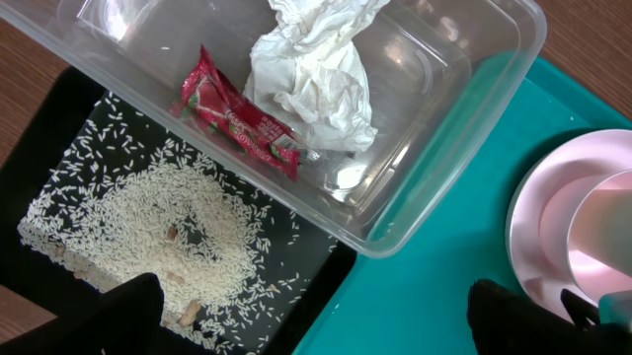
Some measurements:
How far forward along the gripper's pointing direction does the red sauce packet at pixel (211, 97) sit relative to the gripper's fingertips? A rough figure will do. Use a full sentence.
Looking down the gripper's axis, the fingertips are behind the red sauce packet by 7 inches.

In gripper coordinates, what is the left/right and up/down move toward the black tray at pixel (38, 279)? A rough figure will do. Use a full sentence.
Move the gripper 10 inches to the left and 5 inches down.

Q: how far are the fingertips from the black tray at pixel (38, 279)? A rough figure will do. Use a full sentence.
The gap between the jaw tips and the black tray is about 13 inches.

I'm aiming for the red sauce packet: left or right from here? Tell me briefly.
The red sauce packet lies to the gripper's left.

